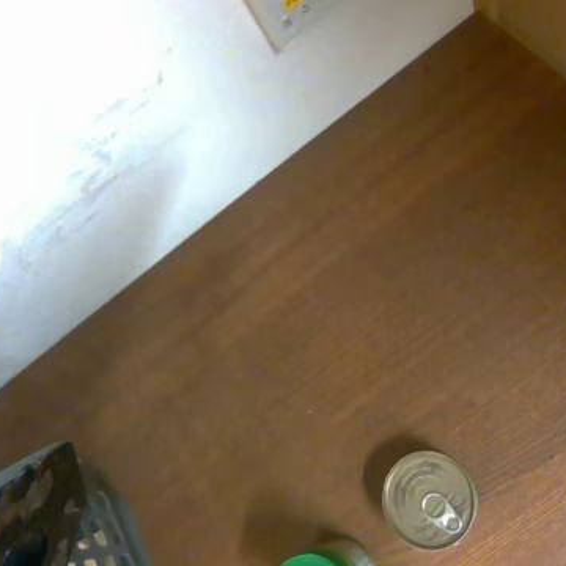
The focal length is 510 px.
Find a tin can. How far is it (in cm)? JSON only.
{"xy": [430, 494], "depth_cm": 41.2}
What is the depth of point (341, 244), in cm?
54.5
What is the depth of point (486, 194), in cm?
51.6
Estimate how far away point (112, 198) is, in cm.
50.3
